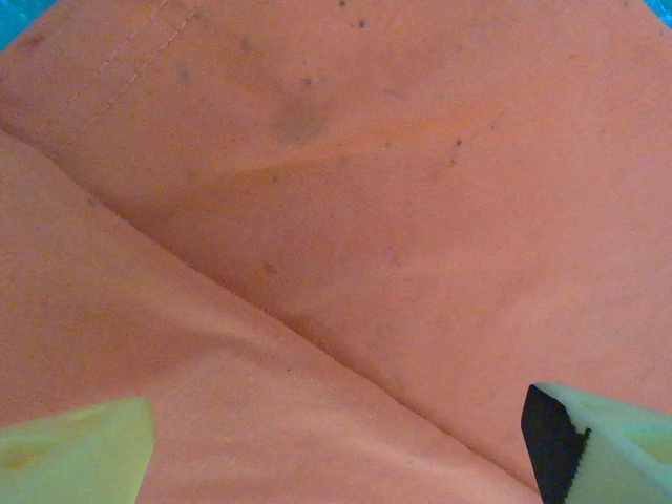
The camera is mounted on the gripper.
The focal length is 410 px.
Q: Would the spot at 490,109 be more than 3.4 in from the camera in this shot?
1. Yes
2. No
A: 1
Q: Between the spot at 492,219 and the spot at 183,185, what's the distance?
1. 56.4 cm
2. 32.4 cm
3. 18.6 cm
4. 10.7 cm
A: 4
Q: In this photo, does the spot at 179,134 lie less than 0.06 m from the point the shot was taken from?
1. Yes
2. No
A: 2
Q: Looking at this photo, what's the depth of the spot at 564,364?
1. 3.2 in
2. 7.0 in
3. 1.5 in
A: 2
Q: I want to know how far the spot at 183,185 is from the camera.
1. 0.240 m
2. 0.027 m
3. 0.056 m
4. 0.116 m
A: 4
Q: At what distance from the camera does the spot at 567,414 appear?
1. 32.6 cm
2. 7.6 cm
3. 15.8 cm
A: 2
